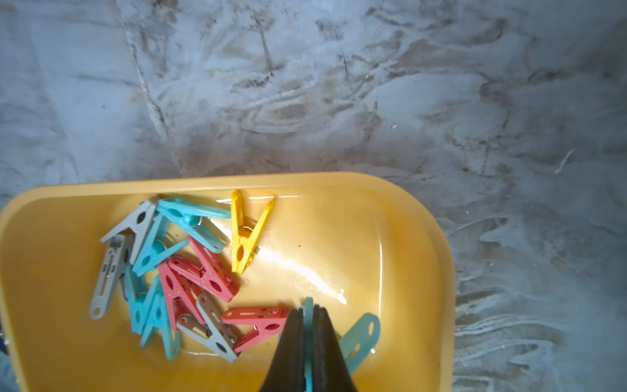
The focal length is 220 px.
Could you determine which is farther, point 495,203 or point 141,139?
point 141,139

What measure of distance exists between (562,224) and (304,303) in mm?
186

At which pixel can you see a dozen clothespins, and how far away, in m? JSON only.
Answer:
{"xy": [189, 271], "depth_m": 0.169}

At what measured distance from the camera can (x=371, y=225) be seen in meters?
0.16

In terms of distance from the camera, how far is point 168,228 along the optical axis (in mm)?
176

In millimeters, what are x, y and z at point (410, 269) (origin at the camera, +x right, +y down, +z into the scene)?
(63, 43, 136)

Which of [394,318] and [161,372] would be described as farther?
[161,372]

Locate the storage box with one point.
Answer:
(237, 181)

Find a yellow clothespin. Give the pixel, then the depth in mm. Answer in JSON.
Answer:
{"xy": [246, 234], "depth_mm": 163}

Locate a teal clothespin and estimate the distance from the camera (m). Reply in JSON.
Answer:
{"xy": [359, 335], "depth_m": 0.167}

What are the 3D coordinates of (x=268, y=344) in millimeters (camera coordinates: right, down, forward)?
(-33, 114, 181)

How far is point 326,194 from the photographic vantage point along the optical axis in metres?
0.16

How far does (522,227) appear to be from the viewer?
0.15 meters

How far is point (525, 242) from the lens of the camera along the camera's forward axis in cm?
15.3

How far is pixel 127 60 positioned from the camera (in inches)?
6.47

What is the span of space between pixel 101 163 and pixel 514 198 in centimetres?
31.2

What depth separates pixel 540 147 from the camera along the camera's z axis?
0.470 ft

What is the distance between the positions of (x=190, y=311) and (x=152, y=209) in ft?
0.28

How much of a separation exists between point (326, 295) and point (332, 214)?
6.0cm

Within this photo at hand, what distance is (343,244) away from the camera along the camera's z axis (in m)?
0.16
